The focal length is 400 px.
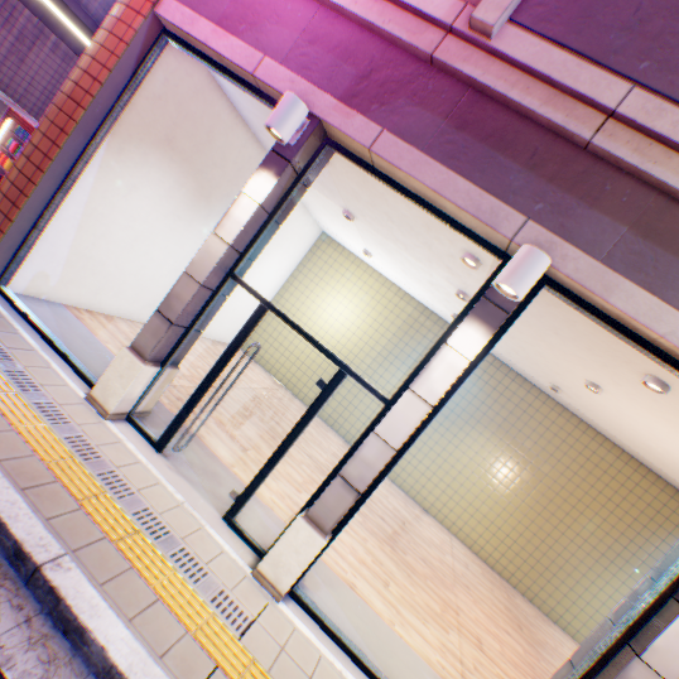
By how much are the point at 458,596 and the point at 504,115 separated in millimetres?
7599

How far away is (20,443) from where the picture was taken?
358 centimetres

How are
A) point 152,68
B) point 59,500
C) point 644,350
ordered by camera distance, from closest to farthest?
point 59,500
point 644,350
point 152,68

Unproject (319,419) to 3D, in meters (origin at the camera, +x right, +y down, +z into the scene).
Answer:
(-0.56, 2.35, 11.57)

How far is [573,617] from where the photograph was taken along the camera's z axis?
31.5 ft

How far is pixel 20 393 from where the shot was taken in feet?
13.7

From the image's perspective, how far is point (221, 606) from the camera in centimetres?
346

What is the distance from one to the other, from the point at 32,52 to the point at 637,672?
13.2 m

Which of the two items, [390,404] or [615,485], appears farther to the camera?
[615,485]

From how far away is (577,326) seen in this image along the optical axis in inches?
199

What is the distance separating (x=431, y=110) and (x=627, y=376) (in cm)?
417

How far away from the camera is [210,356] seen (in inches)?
384

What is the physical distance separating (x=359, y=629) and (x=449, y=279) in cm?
549

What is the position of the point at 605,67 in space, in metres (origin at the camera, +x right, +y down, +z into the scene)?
(2.34, -2.38, 3.74)

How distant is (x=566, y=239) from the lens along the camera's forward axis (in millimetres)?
3823

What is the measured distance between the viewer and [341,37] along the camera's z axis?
4.65 meters

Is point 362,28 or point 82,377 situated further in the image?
point 82,377

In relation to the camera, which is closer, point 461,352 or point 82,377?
point 461,352

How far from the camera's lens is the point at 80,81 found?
543 cm

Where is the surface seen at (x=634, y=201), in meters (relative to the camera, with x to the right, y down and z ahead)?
(2.64, -1.22, 3.73)

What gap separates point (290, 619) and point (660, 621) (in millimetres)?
3290

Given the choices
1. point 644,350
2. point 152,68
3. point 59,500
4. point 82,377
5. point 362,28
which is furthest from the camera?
point 152,68

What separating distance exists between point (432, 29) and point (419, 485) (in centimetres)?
978
